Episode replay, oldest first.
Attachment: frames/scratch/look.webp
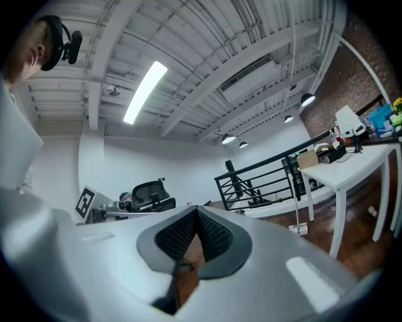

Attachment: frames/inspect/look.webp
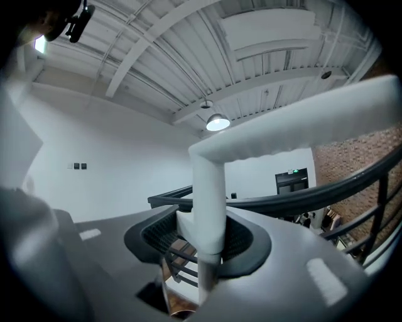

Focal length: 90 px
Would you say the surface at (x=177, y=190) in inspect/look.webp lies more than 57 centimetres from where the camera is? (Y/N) Y
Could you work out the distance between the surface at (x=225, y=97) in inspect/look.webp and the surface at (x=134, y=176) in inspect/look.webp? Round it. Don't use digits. two hundred sixty-two centimetres
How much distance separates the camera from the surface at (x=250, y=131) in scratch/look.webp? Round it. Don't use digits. five hundred eighty-eight centimetres
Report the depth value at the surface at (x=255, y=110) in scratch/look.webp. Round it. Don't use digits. three hundred seventy centimetres
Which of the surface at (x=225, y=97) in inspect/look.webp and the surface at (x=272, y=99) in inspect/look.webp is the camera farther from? the surface at (x=272, y=99) in inspect/look.webp
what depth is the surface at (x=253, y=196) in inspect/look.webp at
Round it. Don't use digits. four hundred fifty-five centimetres
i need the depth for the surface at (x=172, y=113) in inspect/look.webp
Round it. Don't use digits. two hundred seventy-one centimetres
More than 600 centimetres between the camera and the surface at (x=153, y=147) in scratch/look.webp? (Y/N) N
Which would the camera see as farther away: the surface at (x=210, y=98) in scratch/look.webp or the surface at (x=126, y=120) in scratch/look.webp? the surface at (x=210, y=98) in scratch/look.webp
